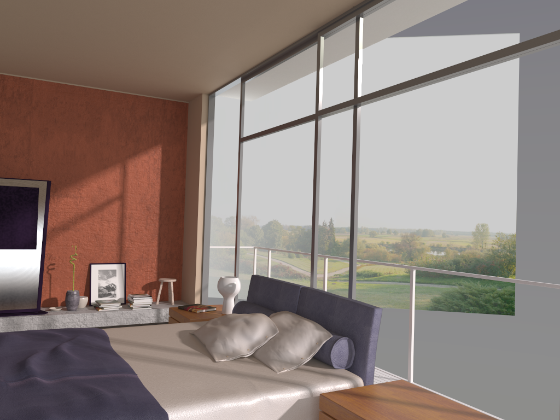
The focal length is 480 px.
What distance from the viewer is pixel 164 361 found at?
2933mm

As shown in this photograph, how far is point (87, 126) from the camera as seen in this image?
6.41m

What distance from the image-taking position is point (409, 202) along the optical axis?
22486mm

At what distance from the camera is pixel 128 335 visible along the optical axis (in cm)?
355

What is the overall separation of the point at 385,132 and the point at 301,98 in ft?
14.3

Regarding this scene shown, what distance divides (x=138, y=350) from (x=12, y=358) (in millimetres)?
723

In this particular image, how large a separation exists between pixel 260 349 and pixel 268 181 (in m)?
20.8

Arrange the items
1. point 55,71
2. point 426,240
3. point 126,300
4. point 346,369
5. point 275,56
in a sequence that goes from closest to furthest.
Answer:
point 346,369
point 275,56
point 55,71
point 126,300
point 426,240

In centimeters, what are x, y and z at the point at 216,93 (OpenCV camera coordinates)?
(-85, -155, 645)

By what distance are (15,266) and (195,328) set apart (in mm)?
2955

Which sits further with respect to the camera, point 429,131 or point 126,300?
point 429,131

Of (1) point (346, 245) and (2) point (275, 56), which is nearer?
(2) point (275, 56)

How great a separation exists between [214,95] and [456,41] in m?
19.2

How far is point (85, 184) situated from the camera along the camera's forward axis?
6.39 m

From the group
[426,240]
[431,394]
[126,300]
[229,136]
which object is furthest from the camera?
[229,136]

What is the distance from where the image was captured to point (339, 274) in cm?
2295

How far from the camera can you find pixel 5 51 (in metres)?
5.16

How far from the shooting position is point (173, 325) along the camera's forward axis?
13.0 ft

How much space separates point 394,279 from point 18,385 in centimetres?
2134

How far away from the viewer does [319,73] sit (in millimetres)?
4262

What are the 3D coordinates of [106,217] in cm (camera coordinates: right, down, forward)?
(-233, 11, 652)

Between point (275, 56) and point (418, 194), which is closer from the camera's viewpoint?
point (275, 56)

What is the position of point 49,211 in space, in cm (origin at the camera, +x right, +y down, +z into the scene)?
(-294, 2, 618)
